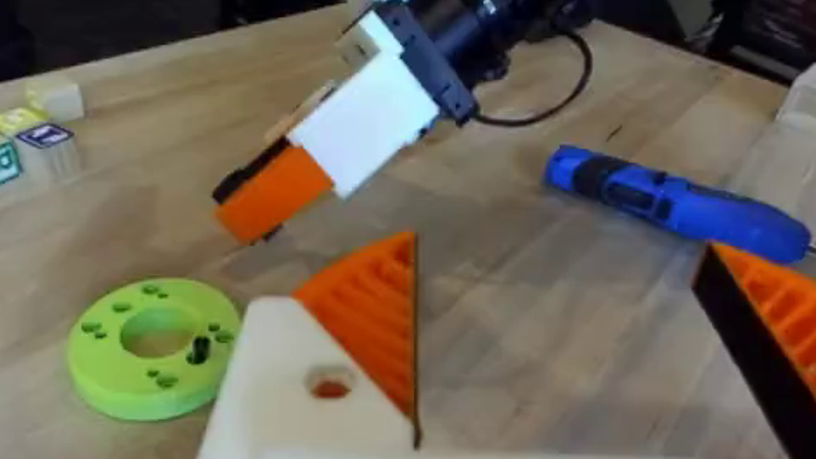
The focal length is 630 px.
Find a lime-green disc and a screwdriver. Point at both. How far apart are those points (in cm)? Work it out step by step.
Lime-green disc: pixel (142, 383), depth ≈ 31.8 cm
Screwdriver: pixel (700, 213), depth ≈ 49.8 cm
Gap in the image plane ≈ 37.5 cm
Depth gap = 49.8 − 31.8 = 18.0 cm
Total distance = √(gap in the image plane² + depth gap²) = √(37.5² + 18.0²) = 41.6 cm
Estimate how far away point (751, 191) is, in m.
0.61
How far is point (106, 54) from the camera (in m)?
2.60
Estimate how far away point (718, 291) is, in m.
0.16
